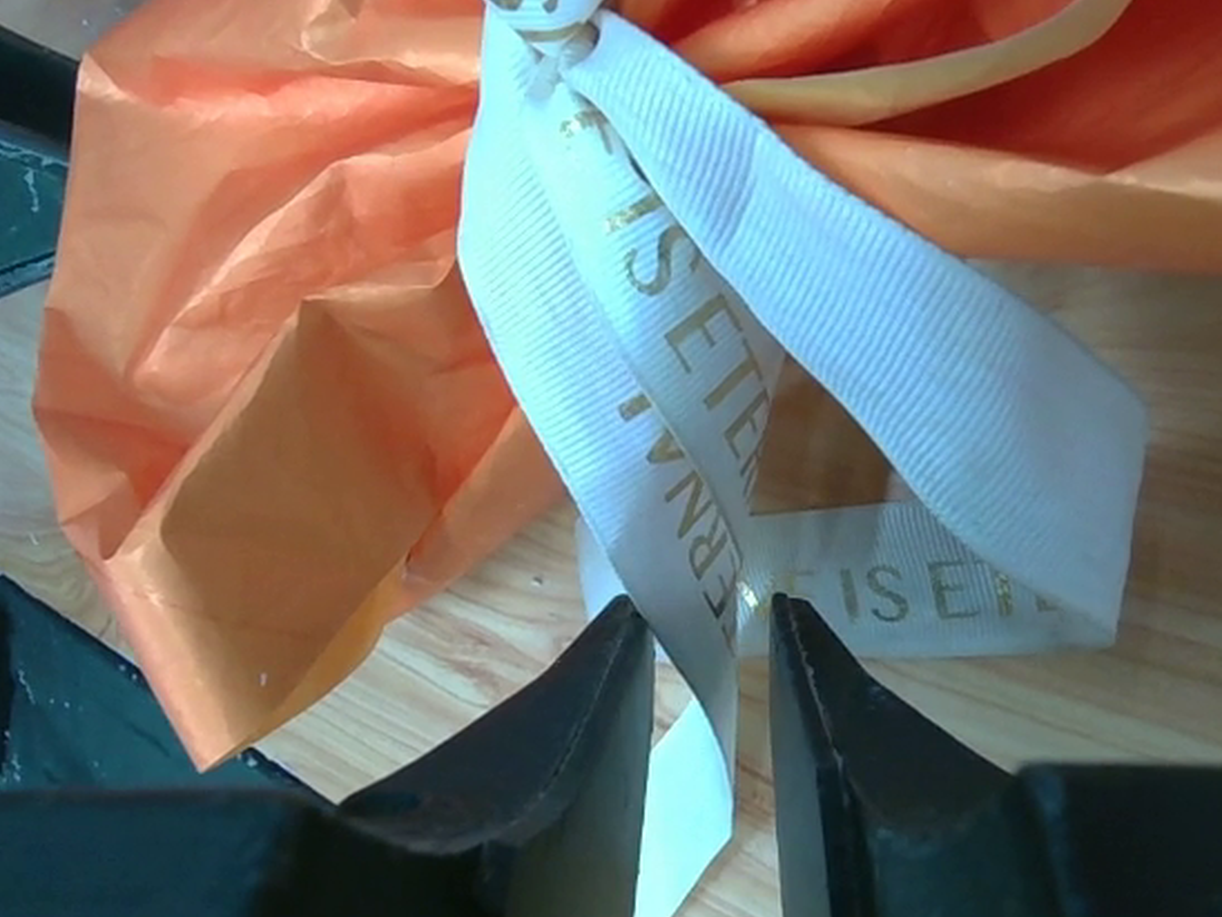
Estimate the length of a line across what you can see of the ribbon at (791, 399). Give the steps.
Real size ≈ 6.1 cm
Edge pixels: (551, 461), (1065, 330)
Apparent size = √((1065 − 551)² + (461 − 330)²) = 530 px
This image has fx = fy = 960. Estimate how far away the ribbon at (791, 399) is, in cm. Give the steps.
Distance from the camera = focal length × real size / apparent size = 960 × 6.1 / 530 = 11.0 cm
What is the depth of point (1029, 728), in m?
0.144
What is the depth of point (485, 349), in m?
0.136
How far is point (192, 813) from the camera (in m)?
0.034
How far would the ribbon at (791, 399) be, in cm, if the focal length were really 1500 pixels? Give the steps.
Distance from the camera = focal length × real size / apparent size = 1500 × 6.1 / 530 = 17.3 cm
